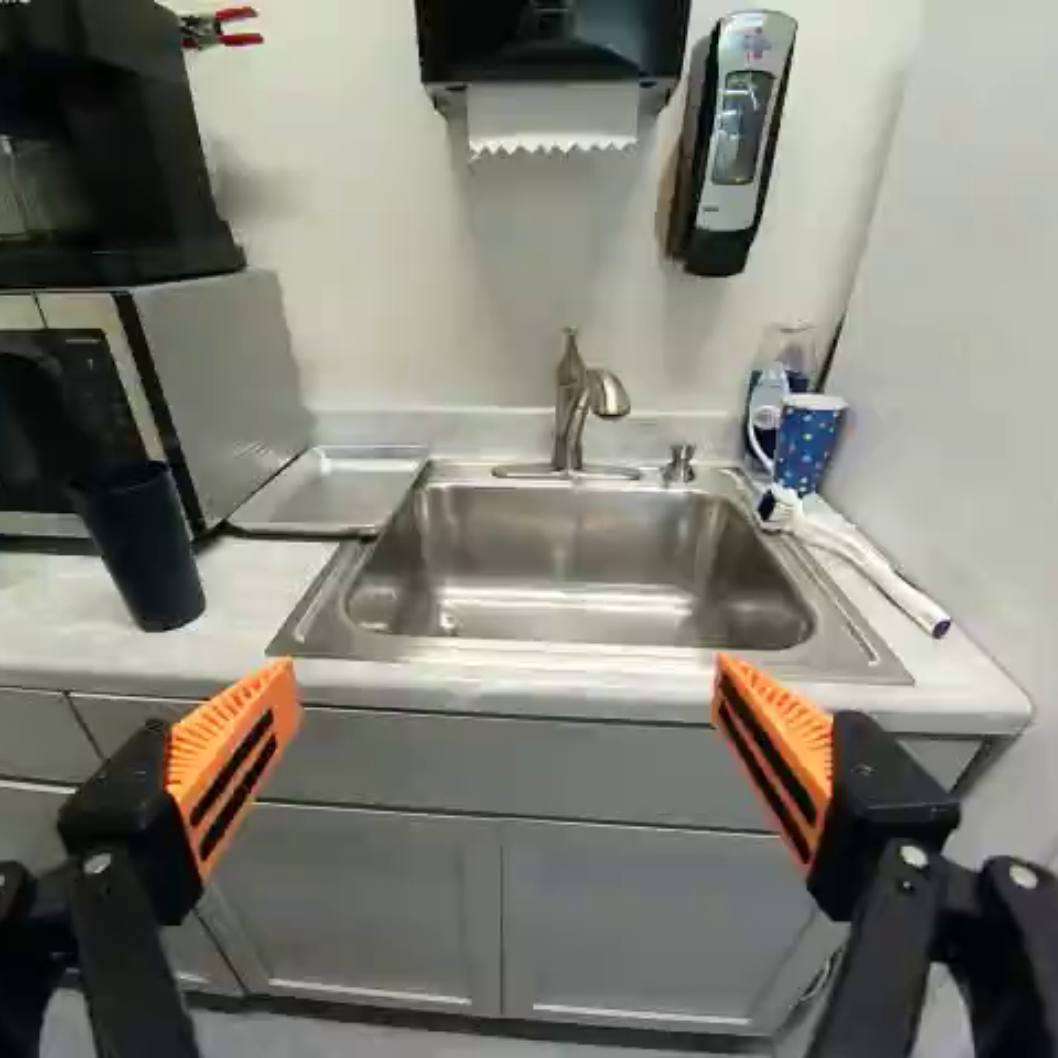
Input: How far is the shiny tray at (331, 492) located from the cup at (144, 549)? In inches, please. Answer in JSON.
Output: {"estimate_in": 12.9}
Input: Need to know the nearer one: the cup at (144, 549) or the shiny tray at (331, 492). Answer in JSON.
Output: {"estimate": "cup"}
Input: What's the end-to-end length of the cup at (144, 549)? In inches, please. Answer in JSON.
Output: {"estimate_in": 6.6}
